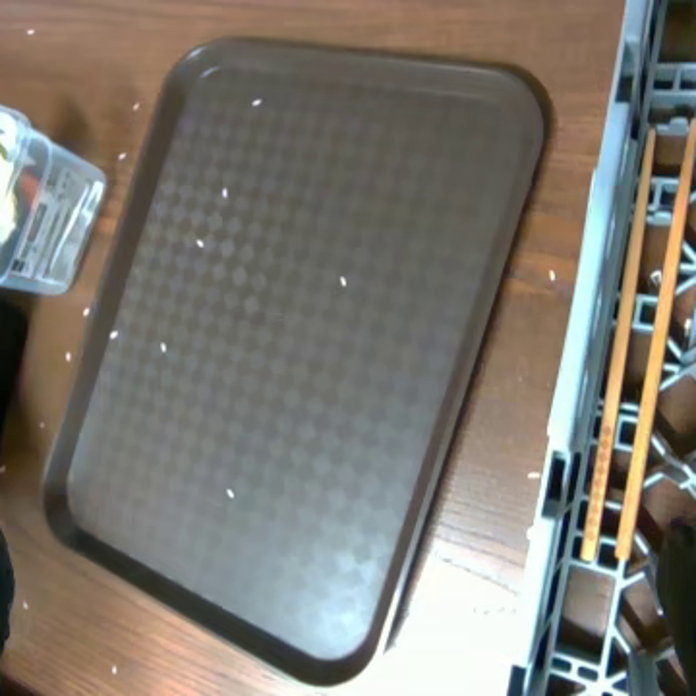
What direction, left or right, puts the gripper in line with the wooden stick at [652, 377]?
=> From what I can see, right.
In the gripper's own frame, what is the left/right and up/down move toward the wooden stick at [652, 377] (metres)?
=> You'd move 0.163 metres to the right and 0.081 metres down.
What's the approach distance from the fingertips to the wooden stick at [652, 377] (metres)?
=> Estimated 0.222 metres.
